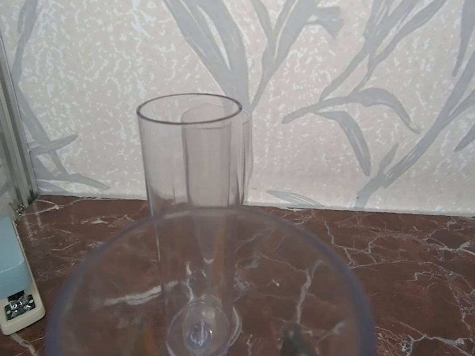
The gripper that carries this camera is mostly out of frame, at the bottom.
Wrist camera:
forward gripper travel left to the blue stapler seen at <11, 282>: 0.165 metres
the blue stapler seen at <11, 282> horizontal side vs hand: left
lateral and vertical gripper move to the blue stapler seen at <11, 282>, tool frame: 0.193 metres left; 0.142 metres down
